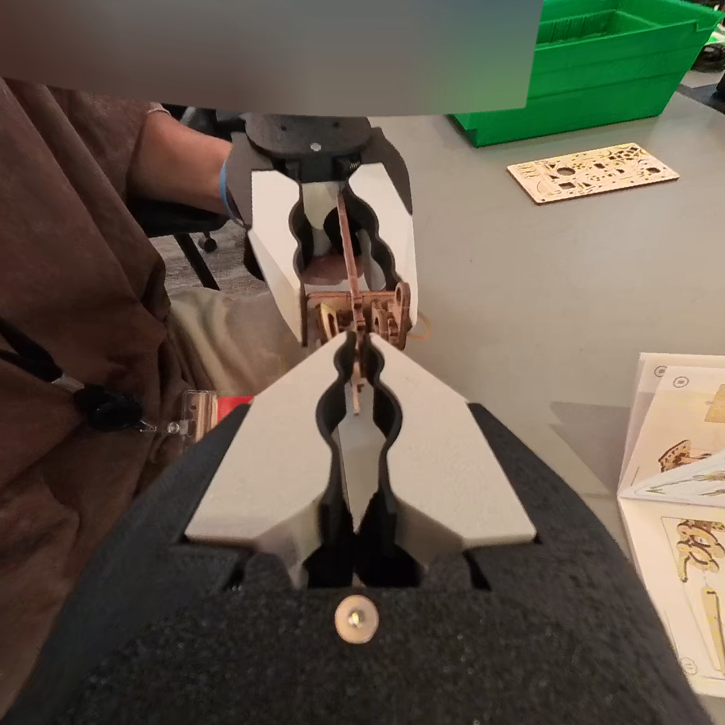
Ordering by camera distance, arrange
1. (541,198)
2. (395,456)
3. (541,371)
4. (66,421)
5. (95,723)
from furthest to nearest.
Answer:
(541,198), (541,371), (66,421), (395,456), (95,723)

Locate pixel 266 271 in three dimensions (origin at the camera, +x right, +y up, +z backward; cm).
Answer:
(-4.6, 4.5, -17.6)

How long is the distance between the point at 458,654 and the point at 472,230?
41.0cm

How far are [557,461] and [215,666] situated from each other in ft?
0.793

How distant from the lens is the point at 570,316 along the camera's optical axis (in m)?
0.307

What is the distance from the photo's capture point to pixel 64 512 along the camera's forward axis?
0.723ft

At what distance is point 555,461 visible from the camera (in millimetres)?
234

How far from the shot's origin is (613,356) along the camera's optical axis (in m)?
0.279

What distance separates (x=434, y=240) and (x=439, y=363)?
0.166 meters

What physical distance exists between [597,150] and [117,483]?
62.8cm

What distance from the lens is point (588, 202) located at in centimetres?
40.4

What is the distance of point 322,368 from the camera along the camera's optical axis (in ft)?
0.361

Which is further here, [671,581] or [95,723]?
[671,581]

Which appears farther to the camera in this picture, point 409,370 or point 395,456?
point 409,370

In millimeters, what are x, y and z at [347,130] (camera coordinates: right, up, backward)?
(-8, 134, -211)

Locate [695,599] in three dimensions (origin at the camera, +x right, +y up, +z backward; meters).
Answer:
(0.172, -0.122, -0.181)

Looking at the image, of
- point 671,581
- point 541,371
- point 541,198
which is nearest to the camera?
point 671,581

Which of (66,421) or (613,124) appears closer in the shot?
(66,421)

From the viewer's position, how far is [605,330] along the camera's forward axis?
29.5 centimetres

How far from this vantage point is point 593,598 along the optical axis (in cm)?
5.4

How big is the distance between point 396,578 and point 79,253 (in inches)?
11.46

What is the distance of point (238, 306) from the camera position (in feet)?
1.305

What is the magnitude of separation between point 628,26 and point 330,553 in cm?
80.9
